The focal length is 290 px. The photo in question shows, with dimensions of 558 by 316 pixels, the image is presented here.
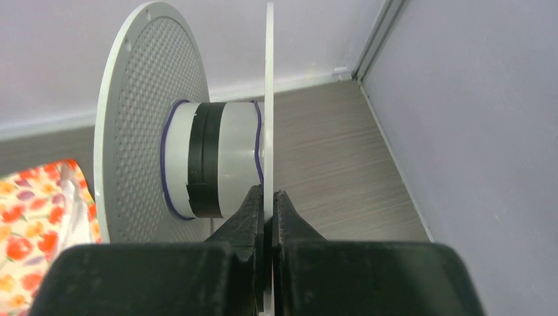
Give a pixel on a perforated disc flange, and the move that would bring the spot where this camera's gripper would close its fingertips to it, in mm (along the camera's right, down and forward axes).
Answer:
(141,131), offset (-62, -32, -11)

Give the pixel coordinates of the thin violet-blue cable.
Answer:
(257, 141)

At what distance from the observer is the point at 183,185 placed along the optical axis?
0.538ft

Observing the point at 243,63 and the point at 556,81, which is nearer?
the point at 556,81

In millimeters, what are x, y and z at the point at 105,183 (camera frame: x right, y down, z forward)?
(-65, 8, 108)

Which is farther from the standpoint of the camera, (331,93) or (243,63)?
(331,93)

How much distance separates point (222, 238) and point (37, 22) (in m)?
0.532

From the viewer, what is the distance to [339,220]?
561 millimetres

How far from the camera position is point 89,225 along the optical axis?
0.517 m

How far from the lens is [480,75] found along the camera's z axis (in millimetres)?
425

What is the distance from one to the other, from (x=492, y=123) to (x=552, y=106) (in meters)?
0.078

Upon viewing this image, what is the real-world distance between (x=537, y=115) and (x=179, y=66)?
1.438 feet

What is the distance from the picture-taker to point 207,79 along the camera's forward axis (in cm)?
62.0

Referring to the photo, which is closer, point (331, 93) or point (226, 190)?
point (226, 190)

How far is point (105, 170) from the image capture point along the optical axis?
0.353 ft

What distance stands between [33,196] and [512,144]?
802mm

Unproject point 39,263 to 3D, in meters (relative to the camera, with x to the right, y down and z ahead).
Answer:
(-0.395, 0.169, 0.470)

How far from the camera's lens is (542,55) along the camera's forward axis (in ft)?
1.132

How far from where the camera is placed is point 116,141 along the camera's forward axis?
0.116 meters
